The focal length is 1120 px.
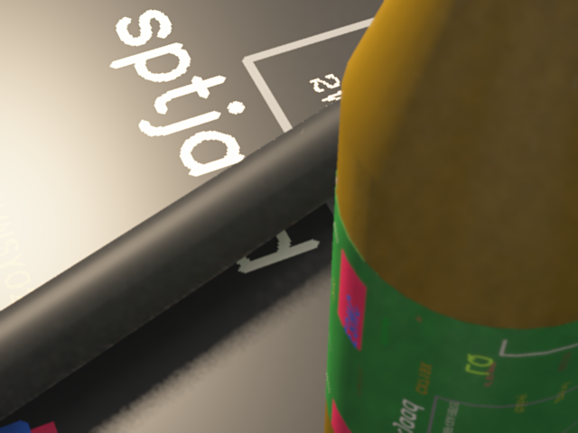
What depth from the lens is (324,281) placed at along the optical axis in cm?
33.2

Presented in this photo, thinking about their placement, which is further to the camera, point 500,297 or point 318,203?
point 318,203

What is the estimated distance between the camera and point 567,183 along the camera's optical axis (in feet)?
0.533

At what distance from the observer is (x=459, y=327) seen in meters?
0.189

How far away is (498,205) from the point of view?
0.166 metres

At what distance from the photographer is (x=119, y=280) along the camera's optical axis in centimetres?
30.3

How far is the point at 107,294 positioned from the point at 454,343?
0.133m

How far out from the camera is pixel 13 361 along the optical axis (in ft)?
0.947

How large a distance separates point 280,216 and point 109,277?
0.054m

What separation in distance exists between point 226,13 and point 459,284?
0.246 metres

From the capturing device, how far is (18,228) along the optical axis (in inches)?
13.57

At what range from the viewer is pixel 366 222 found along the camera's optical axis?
18.7cm

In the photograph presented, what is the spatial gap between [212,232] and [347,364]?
97 mm

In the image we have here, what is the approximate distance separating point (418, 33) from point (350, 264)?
5.3 centimetres

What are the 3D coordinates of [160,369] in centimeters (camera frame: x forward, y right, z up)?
(31.4, -3.6, -4.3)

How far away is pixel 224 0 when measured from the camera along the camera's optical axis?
410 mm

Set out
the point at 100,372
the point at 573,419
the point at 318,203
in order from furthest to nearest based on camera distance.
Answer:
1. the point at 318,203
2. the point at 100,372
3. the point at 573,419

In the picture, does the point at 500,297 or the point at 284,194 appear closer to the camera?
the point at 500,297

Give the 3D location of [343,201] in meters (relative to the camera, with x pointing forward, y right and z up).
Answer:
(0.196, 0.010, 0.003)

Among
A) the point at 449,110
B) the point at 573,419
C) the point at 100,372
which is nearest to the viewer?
the point at 449,110

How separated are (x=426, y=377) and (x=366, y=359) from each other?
0.015 metres

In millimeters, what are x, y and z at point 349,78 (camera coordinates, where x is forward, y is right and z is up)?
(186, 10, 23)

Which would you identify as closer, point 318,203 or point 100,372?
point 100,372
